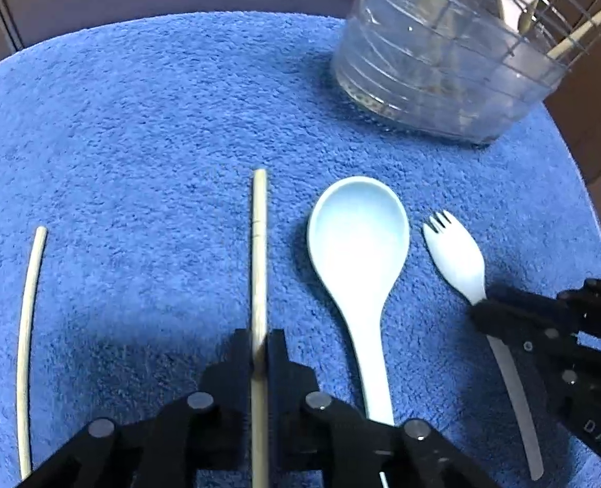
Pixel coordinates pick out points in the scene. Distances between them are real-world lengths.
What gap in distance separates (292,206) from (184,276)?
58 millimetres

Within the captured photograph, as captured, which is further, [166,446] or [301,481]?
[301,481]

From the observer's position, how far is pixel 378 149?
0.172m

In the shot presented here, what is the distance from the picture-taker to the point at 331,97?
17.9 centimetres

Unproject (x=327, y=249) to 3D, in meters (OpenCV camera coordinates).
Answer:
(0.011, 0.002, 0.124)

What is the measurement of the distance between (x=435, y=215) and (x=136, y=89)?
7.17 inches

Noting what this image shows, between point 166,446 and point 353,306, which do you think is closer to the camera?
point 166,446

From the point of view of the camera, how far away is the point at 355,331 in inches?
4.92

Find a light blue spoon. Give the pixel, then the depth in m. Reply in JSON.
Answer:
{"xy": [361, 236], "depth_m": 0.131}

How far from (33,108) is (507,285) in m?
0.310

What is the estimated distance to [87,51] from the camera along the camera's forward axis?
0.155 meters

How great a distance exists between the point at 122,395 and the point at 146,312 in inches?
1.44

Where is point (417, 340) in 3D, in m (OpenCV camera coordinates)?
(0.056, 0.044, 0.139)

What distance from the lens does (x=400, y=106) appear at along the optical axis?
162mm

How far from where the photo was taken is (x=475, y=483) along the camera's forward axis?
0.153 ft

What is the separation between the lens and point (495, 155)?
7.99 inches

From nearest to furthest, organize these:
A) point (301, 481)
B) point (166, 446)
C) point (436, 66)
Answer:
point (166, 446) < point (301, 481) < point (436, 66)

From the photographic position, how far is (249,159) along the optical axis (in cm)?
15.0

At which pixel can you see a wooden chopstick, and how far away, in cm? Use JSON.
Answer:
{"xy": [259, 236], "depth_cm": 13.5}

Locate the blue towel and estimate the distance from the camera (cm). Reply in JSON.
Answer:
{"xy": [139, 110], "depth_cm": 14.7}
